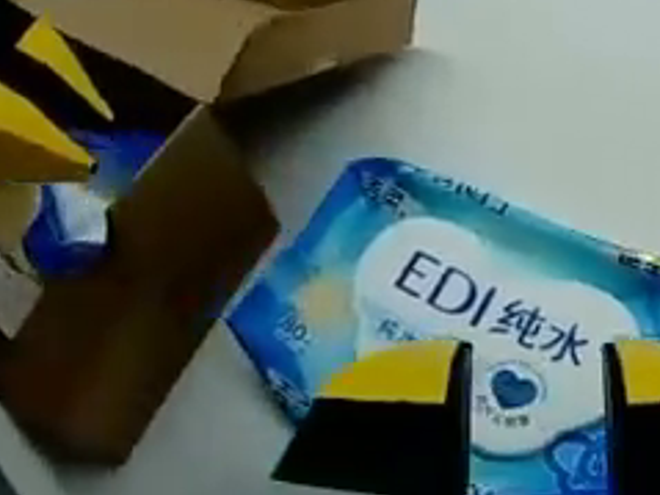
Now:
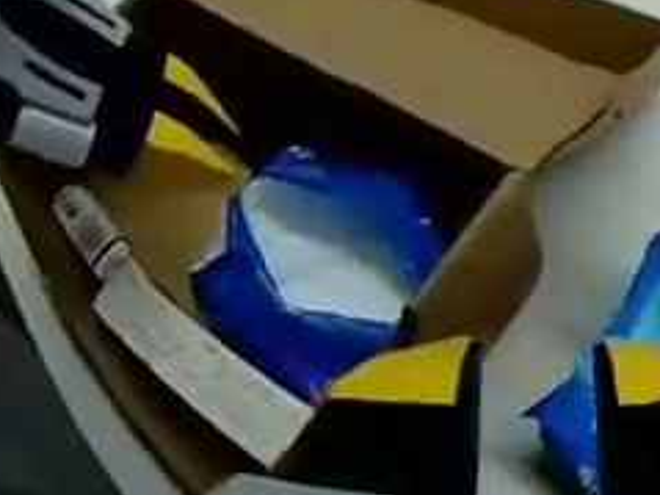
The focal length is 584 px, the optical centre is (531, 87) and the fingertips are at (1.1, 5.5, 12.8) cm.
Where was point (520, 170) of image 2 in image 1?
[202, 103]
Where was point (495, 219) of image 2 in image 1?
[185, 144]
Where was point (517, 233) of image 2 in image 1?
[220, 169]
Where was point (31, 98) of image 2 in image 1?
out of view
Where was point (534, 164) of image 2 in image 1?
[214, 97]
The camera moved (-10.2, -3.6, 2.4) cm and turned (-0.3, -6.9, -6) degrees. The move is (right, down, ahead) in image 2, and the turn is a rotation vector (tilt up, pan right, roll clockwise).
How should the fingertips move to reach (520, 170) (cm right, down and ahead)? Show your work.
Same point in image 1: (202, 103)
Lens distortion: too large to triangulate
Depth by eye ≈ 20.1 cm
Right of the camera = (x − centre x) × depth ÷ focal length = (520 − 531) × 20.1 ÷ 584 = -0.4 cm
Down from the camera = (y − centre y) × depth ÷ focal length = (170 − 87) × 20.1 ÷ 584 = 2.9 cm
From the fingertips = (right, down, depth) − fingertips = (-0.4, 2.9, 20.1) − (1.1, 5.5, 12.8) = (-1.5, -2.6, 7.3) cm
Between the fingers? no
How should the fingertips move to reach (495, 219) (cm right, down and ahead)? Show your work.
Same point in image 1: (185, 144)
Lens distortion: too large to triangulate
Depth by eye ≈ 19.3 cm
Right of the camera = (x − centre x) × depth ÷ focal length = (495 − 531) × 19.3 ÷ 584 = -1.2 cm
Down from the camera = (y − centre y) × depth ÷ focal length = (219 − 87) × 19.3 ÷ 584 = 4.4 cm
From the fingertips = (right, down, depth) − fingertips = (-1.2, 4.4, 19.3) − (1.1, 5.5, 12.8) = (-2.3, -1.1, 6.5) cm
Between the fingers? no
